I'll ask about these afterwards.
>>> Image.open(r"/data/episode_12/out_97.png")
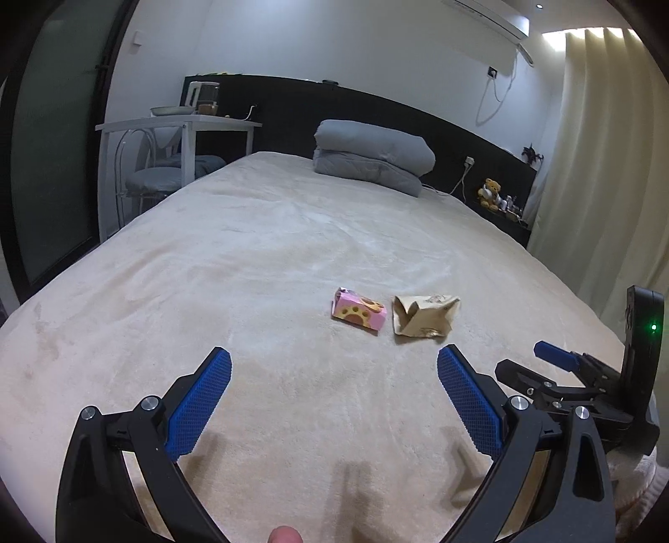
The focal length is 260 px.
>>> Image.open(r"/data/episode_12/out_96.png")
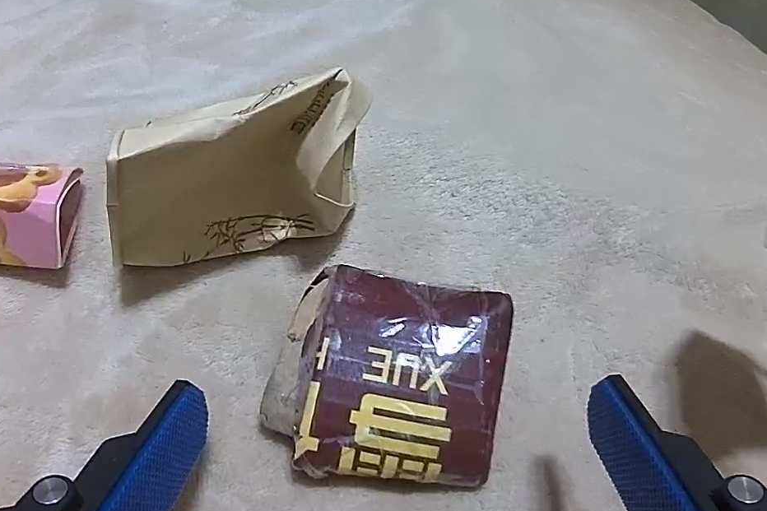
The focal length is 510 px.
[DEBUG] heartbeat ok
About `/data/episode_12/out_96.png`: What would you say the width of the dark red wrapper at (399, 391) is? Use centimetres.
5.9
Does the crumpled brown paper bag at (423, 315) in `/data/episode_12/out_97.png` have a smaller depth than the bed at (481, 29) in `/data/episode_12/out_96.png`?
Yes.
